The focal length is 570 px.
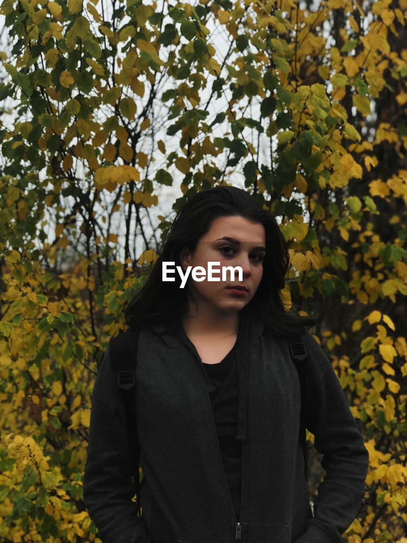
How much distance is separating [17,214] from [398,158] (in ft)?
11.2

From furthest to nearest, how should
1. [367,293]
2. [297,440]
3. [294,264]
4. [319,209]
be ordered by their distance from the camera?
1. [367,293]
2. [319,209]
3. [294,264]
4. [297,440]

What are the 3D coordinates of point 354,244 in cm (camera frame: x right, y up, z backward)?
(88, 16, -333)

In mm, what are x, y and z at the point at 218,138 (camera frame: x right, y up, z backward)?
(62, 552, -2367)

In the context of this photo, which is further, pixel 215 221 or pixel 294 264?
pixel 294 264

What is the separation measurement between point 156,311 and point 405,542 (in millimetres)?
1741

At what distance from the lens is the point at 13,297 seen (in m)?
2.38

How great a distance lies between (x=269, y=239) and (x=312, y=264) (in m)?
0.60

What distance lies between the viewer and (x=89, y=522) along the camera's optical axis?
249 cm

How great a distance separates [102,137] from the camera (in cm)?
223

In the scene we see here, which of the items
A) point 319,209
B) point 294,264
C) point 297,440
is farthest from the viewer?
point 319,209

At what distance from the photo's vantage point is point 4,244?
2557 mm

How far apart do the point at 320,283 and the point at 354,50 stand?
1.70 meters

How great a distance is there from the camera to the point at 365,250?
3.08 meters

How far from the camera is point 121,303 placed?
2.38 metres

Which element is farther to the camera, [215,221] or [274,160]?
[274,160]

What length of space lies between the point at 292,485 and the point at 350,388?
64.8 inches

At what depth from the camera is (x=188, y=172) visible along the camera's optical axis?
2404 mm

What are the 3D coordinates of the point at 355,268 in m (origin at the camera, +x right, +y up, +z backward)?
(1.11, 0.02, -4.18)

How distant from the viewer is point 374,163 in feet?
8.91

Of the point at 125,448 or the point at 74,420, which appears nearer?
the point at 125,448

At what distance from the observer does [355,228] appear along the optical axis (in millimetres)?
3100

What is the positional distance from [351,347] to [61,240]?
3046 millimetres
